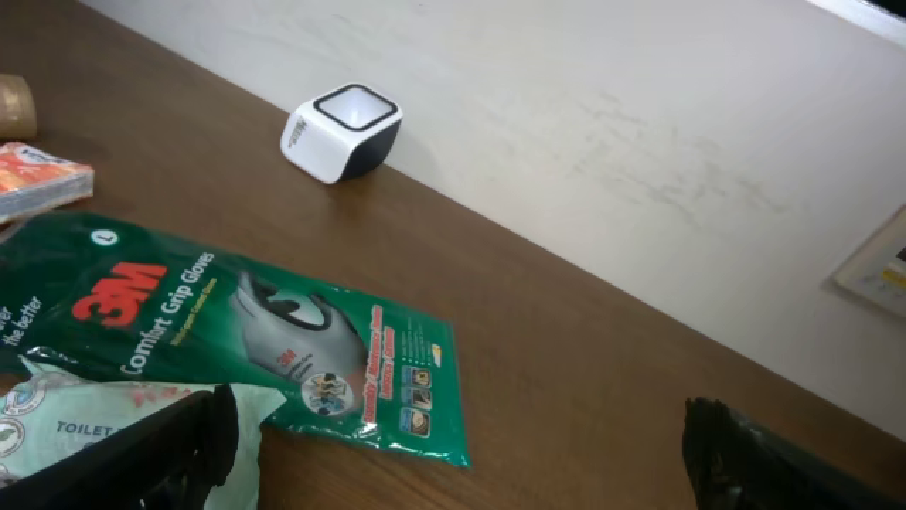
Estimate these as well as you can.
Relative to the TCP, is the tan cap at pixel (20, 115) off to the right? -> nope
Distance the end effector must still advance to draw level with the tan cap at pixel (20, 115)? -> about 11.3 in
